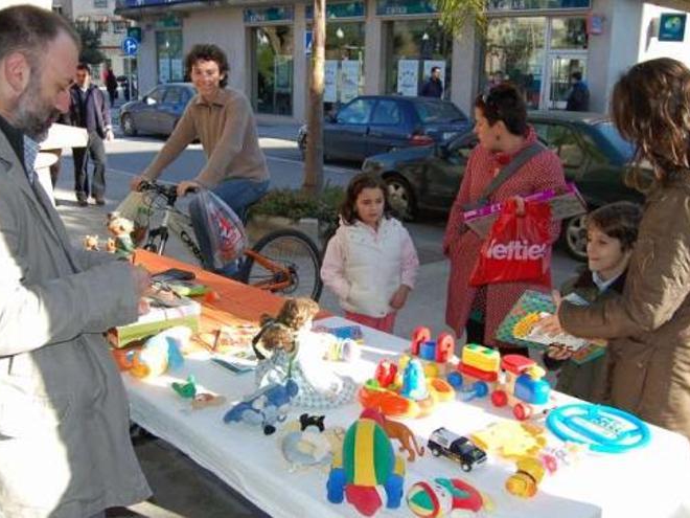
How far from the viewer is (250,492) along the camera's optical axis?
1.98 meters

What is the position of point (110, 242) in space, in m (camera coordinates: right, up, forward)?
(-1.32, 0.09, 4.19)

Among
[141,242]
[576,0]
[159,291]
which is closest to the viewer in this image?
[159,291]

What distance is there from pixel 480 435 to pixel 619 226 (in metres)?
0.98

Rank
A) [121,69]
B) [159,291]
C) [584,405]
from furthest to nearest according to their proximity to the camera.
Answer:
[121,69]
[159,291]
[584,405]

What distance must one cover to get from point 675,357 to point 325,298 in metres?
4.28

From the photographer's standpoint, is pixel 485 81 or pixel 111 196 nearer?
pixel 111 196

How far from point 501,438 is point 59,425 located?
1.16 metres

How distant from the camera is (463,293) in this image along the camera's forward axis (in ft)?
12.2

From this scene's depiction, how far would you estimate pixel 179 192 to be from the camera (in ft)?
16.0

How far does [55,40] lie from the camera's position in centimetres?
168

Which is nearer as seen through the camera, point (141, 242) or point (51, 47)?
point (51, 47)

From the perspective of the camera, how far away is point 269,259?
573 centimetres

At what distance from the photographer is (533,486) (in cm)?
182

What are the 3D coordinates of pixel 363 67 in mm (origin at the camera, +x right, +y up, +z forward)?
(579, 6083, 23871)

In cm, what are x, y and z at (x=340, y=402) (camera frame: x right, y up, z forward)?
(-1, -44, 231)

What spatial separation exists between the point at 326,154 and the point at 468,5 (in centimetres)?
752

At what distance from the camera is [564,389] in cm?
274

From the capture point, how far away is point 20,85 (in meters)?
1.67

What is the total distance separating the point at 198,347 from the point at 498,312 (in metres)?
1.47

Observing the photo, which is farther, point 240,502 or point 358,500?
point 240,502

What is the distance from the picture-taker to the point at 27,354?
5.53 ft

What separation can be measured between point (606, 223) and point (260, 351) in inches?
50.5
